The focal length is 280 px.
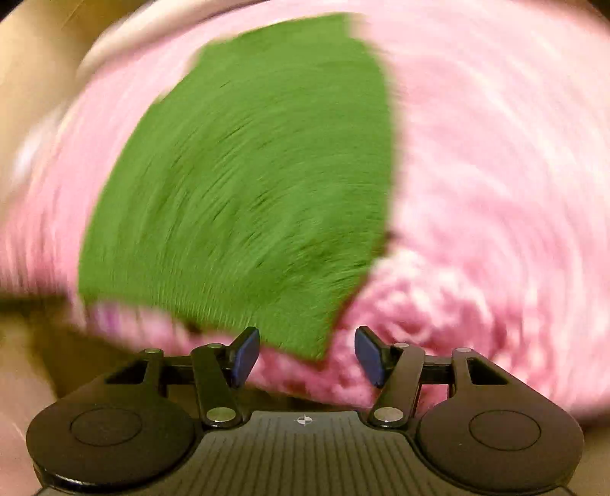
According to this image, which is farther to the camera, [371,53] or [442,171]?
[371,53]

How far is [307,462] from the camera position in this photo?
4.4 cm

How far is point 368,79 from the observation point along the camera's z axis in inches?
11.58

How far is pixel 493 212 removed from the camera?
0.653ft

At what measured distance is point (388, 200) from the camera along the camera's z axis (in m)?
0.230

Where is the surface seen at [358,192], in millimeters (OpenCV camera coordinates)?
(44, -60, 234)

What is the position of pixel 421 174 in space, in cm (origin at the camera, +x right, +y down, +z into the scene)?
(10.5, -8.0, 23.5)

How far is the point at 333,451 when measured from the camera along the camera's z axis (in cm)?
4.7

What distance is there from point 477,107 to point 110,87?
1030mm

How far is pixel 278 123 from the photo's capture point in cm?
28.7

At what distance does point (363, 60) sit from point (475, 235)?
0.289 meters

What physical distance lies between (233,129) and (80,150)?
1.832ft

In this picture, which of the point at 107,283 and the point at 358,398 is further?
the point at 107,283

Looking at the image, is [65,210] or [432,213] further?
[65,210]

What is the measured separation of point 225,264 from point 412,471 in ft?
0.723

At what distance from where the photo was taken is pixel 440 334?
0.182 meters

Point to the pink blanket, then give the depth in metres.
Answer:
(495, 171), 0.213 metres

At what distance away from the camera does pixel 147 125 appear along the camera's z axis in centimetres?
39.1
